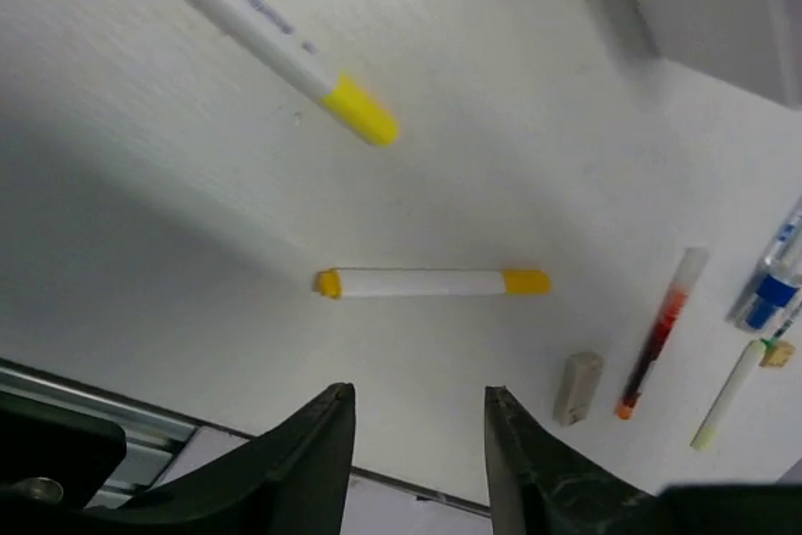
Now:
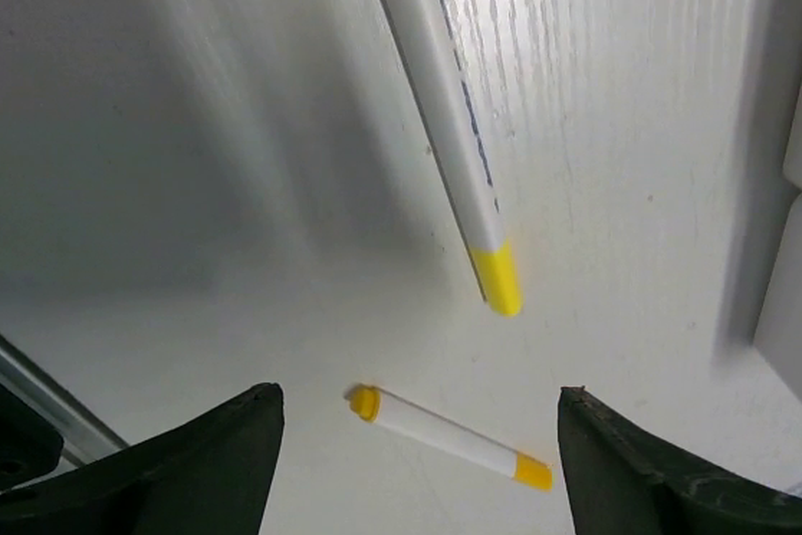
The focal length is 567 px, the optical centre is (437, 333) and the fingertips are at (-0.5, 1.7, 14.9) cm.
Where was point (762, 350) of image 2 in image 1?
[665, 53]
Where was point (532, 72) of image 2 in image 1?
out of view
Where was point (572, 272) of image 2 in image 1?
[424, 74]
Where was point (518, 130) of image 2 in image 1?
out of view
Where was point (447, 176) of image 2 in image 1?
[249, 45]
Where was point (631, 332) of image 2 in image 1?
[525, 104]
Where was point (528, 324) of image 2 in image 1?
[417, 143]
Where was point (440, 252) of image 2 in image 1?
[298, 119]
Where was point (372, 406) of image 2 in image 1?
[336, 284]
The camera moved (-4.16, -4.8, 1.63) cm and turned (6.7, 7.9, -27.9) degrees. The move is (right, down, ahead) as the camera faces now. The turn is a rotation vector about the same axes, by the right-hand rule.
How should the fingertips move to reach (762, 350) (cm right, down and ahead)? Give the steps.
Match in image 1: (665, 53)
Lens distortion: small
With the camera's turn undone = (665, 53) rotated by (-6.7, -7.9, 27.9) degrees = (653, 248)
Parallax in x = 653 - 762 = -109 px
Pixels from centre = 653 - 437 = 216 px
Depth = (focal length · move right - pixels from centre · move ahead) / parallax = (567 · (-4.16) - 216 · 1.63) / (-109) = (-2358.72 - 352.08) / (-109) = -2710.8 / (-109) = 24.9 cm
Right of the camera = (x - centre x) · depth / focal length = (762 - 437) · 24.9 / 567 = 14.3 cm
Down from the camera = (y - centre y) · depth / focal length = (350 - 333) · 24.9 / 567 = 0.7 cm
Offset = (right, down, depth) - fingertips = (14.3, 0.7, 24.9) - (-0.5, 1.7, 14.9) = (14.8, -1.0, 10.0) cm
Is that point where the fingertips would close? no
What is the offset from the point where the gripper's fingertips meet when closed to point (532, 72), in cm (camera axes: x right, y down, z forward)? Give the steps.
Match in image 1: out of view, so can't triangulate
Depth ≈ 15.3 cm
Right of the camera = (x - centre x) · depth / focal length = (532 - 437) · 15.3 / 567 = 2.6 cm
Down from the camera = (y - centre y) · depth / focal length = (72 - 333) · 15.3 / 567 = -7.0 cm
Offset = (right, down, depth) - fingertips = (2.6, -7.0, 15.3) - (-0.5, 1.7, 14.9) = (3.1, -8.7, 0.4) cm
Is that point where the fingertips would close? no
